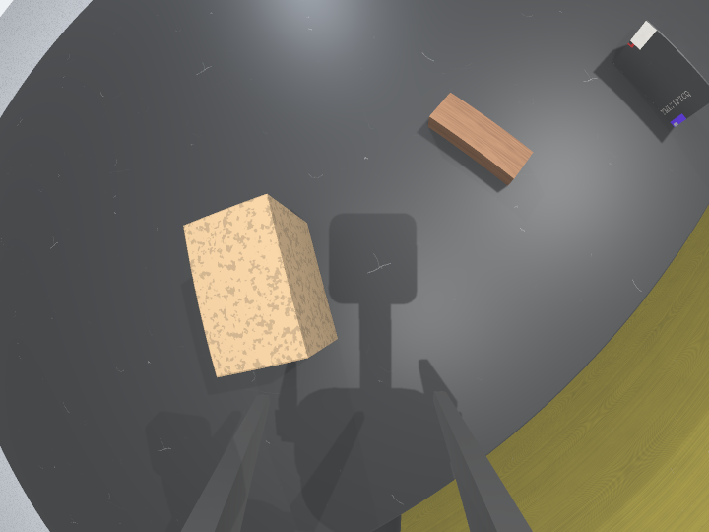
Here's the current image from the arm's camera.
You point straight at the block @ [480, 138] after moving 9 centimetres right and 12 centimetres up.
Distance from the fingertips to the box @ [258, 287]: 7 centimetres.
Centering the claw on the surface at [188, 197] means moving it 13 centimetres left and 8 centimetres up.
The in-plane displacement between the gripper axis and the surface at [50, 219] amounts to 32 centimetres left and 7 centimetres up.
